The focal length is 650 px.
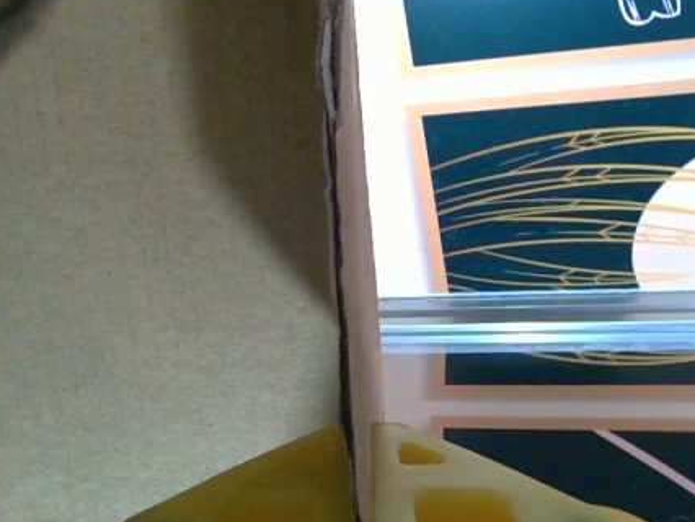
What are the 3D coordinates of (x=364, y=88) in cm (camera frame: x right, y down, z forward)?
(1.3, -12.7, 46.8)

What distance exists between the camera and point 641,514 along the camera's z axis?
50.8 cm

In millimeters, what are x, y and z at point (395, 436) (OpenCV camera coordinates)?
(6, 23, 86)

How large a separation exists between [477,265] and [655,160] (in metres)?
0.18

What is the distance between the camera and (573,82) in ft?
1.45

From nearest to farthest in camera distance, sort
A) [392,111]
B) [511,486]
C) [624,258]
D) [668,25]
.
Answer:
[511,486], [668,25], [392,111], [624,258]

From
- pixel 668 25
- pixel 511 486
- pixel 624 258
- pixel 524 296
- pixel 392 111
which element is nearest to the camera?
pixel 511 486

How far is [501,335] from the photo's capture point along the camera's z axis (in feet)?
2.02

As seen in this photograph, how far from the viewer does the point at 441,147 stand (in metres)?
0.50

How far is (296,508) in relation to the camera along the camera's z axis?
7.2cm

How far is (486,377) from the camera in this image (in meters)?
0.61

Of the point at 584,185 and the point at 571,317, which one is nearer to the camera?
the point at 584,185

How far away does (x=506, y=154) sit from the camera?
49.6cm

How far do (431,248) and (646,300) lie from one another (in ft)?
0.67

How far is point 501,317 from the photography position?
61.3 cm

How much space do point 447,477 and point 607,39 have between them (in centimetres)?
41.2

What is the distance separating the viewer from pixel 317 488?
7.4 centimetres

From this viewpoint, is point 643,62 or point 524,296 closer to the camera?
point 643,62

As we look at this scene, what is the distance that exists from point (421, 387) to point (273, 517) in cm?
55.3

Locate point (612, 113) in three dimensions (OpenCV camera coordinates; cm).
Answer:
(19.1, -10.6, 45.7)

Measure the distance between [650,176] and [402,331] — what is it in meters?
0.27

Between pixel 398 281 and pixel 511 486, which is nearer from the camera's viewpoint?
pixel 511 486

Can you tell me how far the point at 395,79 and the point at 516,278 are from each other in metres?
0.24
